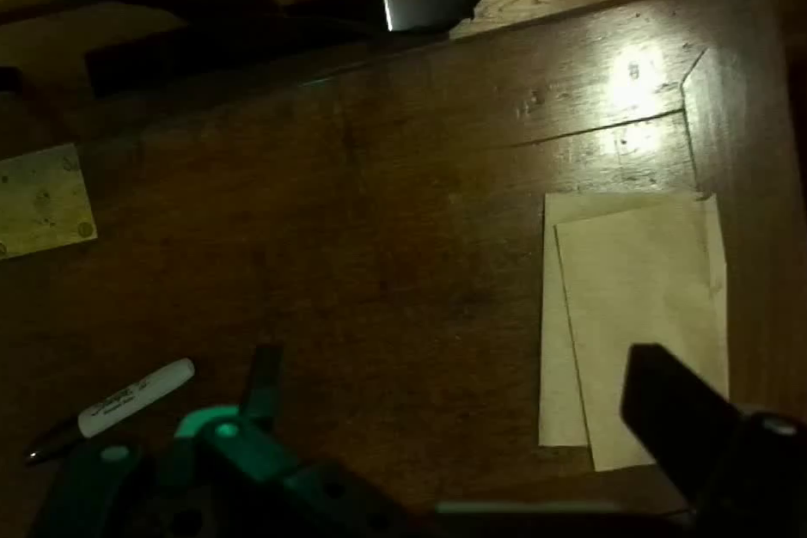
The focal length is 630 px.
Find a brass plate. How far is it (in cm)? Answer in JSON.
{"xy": [33, 201], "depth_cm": 41.7}
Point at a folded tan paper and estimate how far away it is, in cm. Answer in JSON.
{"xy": [614, 321], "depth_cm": 39.9}
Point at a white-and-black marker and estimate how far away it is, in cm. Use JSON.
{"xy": [136, 395], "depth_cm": 42.4}
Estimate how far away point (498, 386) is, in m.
0.415
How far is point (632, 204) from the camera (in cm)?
38.5
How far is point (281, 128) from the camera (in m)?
0.394
